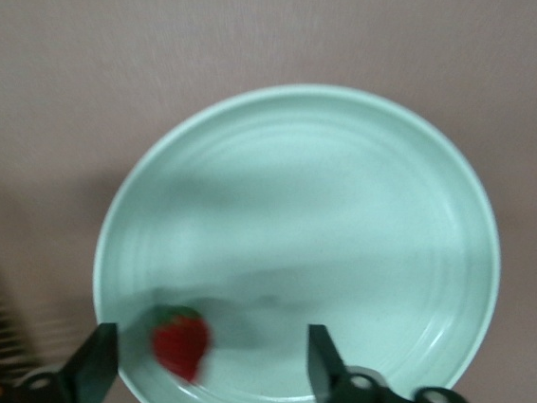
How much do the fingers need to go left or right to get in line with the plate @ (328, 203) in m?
0.058 to the right
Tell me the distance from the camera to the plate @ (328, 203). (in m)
0.190
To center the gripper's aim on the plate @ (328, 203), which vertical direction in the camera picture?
up
